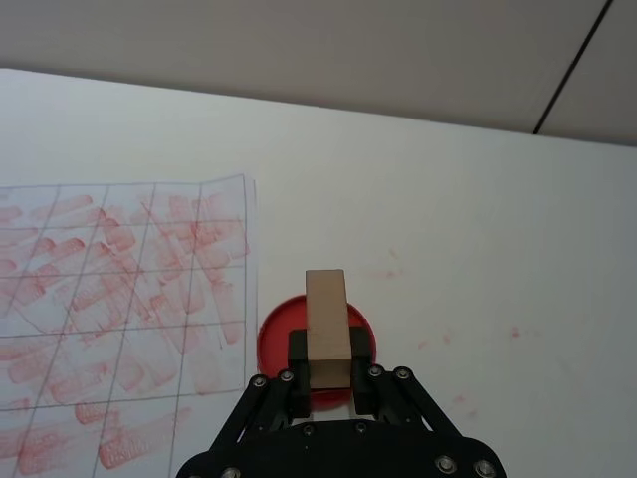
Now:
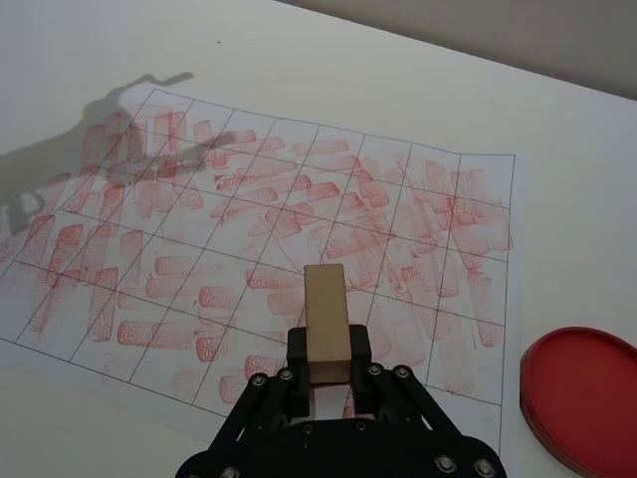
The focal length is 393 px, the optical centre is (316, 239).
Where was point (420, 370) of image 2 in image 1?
[171, 385]
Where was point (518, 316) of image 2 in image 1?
[256, 309]
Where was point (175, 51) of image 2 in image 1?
out of view
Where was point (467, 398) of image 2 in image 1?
[216, 394]
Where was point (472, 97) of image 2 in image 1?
[207, 132]
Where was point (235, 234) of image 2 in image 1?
out of view
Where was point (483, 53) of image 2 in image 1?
[218, 93]
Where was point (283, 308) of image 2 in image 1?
[27, 374]
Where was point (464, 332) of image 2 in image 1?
[210, 337]
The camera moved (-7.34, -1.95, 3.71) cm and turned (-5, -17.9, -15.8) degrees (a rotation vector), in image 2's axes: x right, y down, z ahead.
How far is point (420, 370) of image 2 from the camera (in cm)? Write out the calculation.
In image 1: (171, 385)
Lens distortion: small
With the camera's turn undone = (171, 385) rotated by (5, 17.9, 15.8) degrees = (274, 314)
Parallax in x = 274 - 420 = -146 px
Pixels from centre = 274 - 316 = -42 px
Depth = (focal length * move right - pixels from centre * move ahead) / parallax = (393 * (-7.34) - (-42) * 3.71) / (-146) = (-2884.62 - (-155.82)) / (-146) = -2728.8 / (-146) = 18.7 cm
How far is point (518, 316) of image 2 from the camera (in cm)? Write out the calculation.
In image 1: (256, 309)
Lens distortion: small
With the camera's turn undone = (256, 309) rotated by (5, 17.9, 15.8) degrees = (366, 272)
Parallax in x = 366 - 518 = -152 px
Pixels from centre = 366 - 316 = 50 px
Depth = (focal length * move right - pixels from centre * move ahead) / parallax = (393 * (-7.34) - 50 * 3.71) / (-152) = (-2884.62 - 185.5) / (-152) = -3070.12 / (-152) = 20.2 cm
